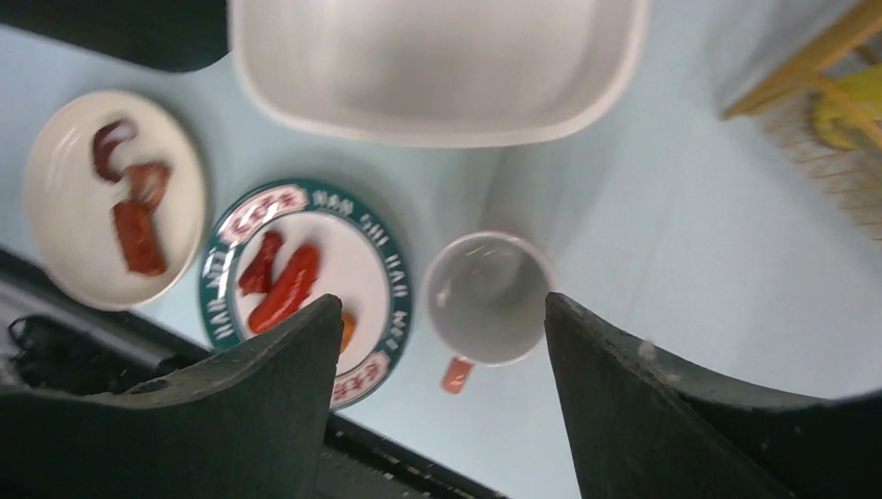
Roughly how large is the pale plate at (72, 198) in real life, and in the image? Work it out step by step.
Physical span ≈ 20.0 cm
Edges: (115, 92), (115, 309)
Span in the image = 309 − 92 = 217 px
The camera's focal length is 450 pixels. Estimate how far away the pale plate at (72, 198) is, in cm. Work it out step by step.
Depth = focal length × physical span / span in the image = 450 × 20.0 / 217 = 41.5 cm
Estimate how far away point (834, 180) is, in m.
0.31
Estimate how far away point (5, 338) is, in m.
0.46
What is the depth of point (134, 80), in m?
0.43
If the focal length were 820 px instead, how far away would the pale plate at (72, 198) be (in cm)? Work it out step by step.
Depth = focal length × physical span / span in the image = 820 × 20.0 / 217 = 75.6 cm
